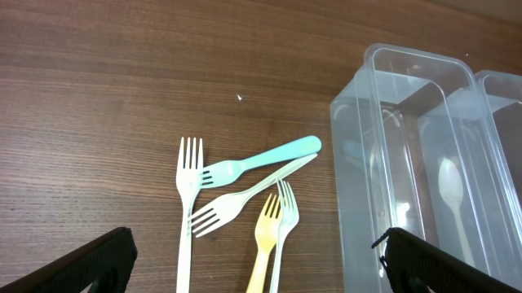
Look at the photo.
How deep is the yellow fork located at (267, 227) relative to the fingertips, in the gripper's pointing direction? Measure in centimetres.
13.9 cm
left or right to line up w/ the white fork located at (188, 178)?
Left
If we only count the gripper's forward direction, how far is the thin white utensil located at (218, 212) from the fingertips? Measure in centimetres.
14.2 cm
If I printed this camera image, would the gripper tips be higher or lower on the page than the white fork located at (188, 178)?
Lower
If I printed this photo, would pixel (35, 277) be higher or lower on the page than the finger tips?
Lower
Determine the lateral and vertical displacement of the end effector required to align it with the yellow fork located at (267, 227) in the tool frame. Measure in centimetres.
Right: 0.8 cm, then down: 12.4 cm
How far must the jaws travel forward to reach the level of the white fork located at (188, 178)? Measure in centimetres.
16.0 cm
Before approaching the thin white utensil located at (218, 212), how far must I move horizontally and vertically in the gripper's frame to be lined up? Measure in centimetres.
Left: 4.2 cm, then down: 10.6 cm
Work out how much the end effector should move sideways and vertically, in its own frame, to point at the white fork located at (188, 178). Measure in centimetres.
Left: 7.4 cm, then down: 7.7 cm
